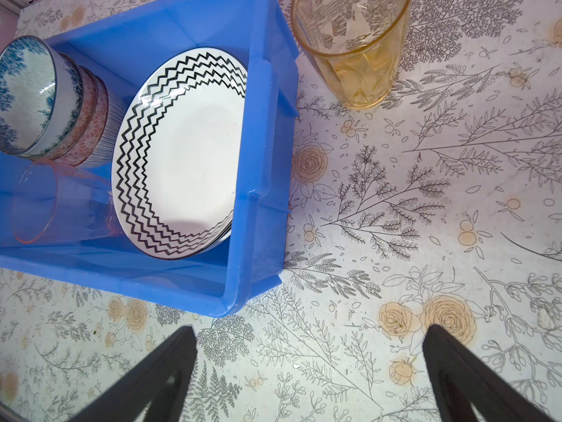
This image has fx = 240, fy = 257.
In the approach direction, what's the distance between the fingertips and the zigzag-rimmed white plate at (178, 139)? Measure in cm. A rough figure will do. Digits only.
23
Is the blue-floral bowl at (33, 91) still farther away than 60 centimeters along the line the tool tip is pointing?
No.
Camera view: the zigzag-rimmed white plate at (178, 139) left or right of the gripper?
left
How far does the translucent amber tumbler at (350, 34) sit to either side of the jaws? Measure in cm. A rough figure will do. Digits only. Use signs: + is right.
+5
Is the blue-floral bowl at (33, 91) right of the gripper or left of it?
left
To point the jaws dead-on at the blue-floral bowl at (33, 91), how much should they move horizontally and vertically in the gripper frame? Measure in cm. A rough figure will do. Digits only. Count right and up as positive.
-33, +7
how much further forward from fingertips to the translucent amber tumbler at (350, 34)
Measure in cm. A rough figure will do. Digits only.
24
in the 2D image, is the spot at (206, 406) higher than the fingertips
No.
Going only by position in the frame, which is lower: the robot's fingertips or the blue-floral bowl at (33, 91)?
The robot's fingertips.
